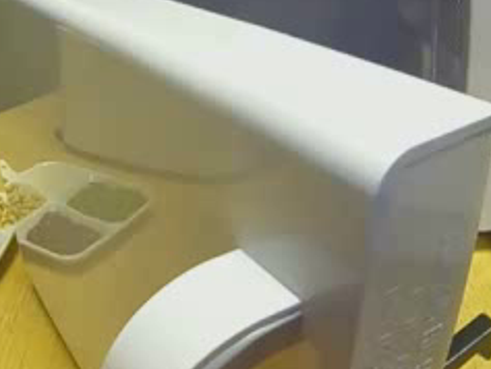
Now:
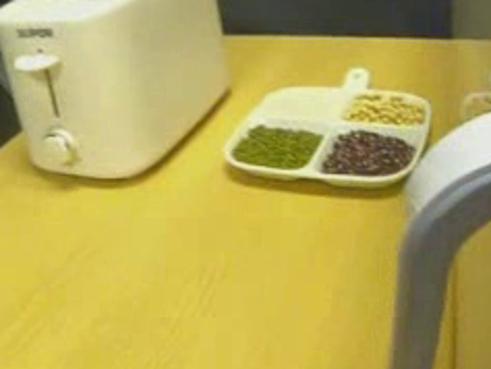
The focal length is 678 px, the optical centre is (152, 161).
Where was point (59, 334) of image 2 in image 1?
out of view
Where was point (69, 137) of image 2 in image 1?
out of view
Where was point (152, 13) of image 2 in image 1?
out of view
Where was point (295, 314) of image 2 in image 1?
out of view
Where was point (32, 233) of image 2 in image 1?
out of view
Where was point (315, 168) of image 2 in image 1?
out of view
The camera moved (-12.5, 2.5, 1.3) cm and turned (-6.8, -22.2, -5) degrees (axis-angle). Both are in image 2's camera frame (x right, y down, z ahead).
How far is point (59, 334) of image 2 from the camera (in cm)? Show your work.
In image 1: out of view, so can't triangulate
Estimated depth ≈ 39.5 cm
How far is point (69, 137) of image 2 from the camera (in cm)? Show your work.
In image 1: out of view, so can't triangulate
Estimated depth ≈ 53.3 cm
